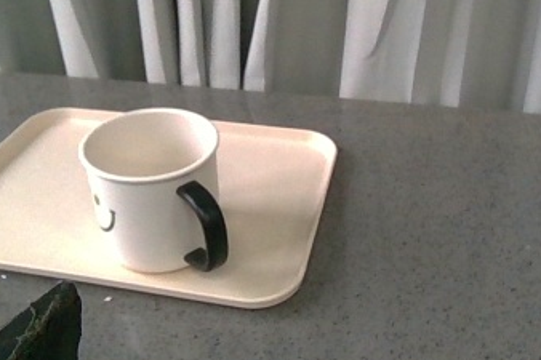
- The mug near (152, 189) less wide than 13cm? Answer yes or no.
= yes
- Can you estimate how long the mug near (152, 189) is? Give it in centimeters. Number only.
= 12.0
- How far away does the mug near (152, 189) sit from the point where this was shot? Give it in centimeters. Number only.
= 40.2
